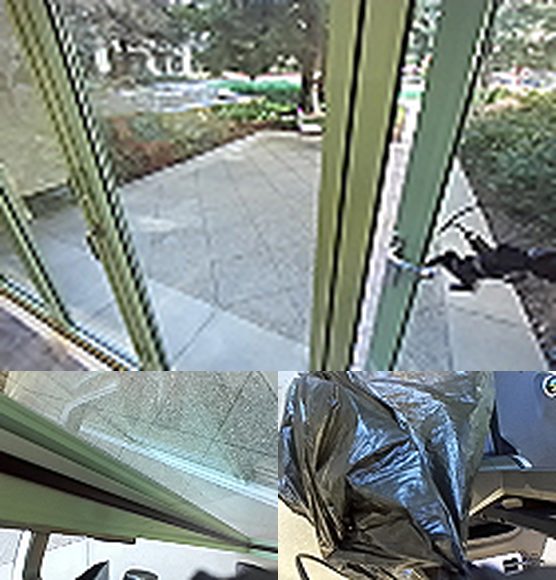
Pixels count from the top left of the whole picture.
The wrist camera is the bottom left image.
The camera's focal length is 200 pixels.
Give the depth of the spot at 63,489 relative to the camera.
1) 275 millimetres
2) 151 millimetres
Answer:
2)
How far off is the spot at 43,447 from whoever took this picture?
1) 212 millimetres
2) 141 millimetres
Answer:
2)
Depth estimate for the spot at 76,447, please.
1) 728 millimetres
2) 165 millimetres
3) 347 millimetres
4) 1527 millimetres
Answer:
2)
